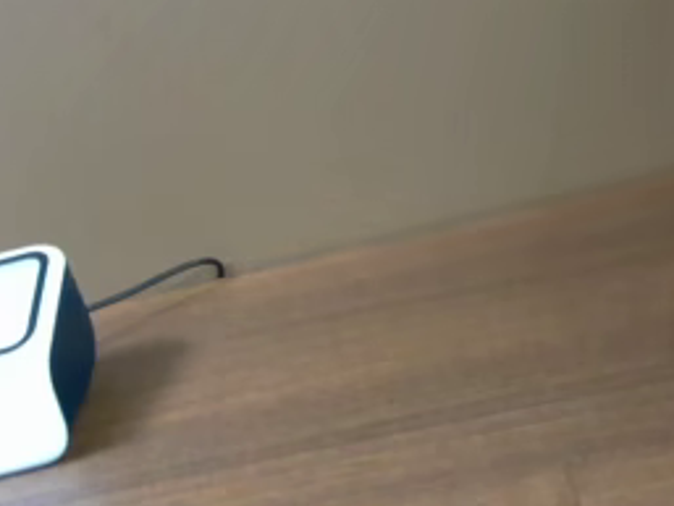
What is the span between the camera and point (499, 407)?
1.380 ft

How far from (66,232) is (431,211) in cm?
26.7

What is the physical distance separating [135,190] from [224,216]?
0.215 ft

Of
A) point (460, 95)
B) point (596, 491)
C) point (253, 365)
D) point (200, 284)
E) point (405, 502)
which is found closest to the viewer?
point (596, 491)

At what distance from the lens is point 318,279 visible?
1.982 ft

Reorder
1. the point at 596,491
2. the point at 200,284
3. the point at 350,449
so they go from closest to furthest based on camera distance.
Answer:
the point at 596,491, the point at 350,449, the point at 200,284

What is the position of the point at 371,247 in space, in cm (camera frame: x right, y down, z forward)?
(2.6, -0.4, 62.7)

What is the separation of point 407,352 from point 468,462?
10.9 centimetres

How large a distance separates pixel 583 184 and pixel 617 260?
11.5 cm

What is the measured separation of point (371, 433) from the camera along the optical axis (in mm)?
429

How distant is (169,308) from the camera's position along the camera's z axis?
2.048 ft

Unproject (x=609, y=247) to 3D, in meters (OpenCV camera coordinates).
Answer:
(0.175, -0.003, 0.535)

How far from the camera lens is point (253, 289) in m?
0.615

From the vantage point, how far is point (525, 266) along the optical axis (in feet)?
1.779

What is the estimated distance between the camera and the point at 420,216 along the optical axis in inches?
24.77

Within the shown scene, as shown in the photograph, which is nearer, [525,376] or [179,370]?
[525,376]

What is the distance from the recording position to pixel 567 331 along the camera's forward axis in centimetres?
46.5

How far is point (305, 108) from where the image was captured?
59.2cm

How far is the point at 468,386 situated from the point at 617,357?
78 millimetres

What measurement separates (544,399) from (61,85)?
38.1 cm

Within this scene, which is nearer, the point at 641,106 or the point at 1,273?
the point at 1,273

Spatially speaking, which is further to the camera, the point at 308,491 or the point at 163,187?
the point at 163,187

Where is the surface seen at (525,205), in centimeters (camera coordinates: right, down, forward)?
(14.1, -3.5, 62.5)
